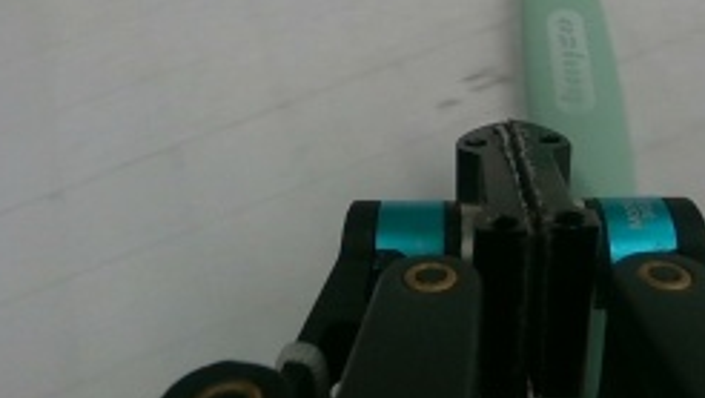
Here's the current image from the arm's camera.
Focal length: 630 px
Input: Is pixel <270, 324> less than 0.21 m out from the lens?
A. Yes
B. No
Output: A
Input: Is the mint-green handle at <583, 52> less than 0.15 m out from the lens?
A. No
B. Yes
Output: B
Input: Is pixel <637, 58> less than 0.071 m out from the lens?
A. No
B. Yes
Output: A
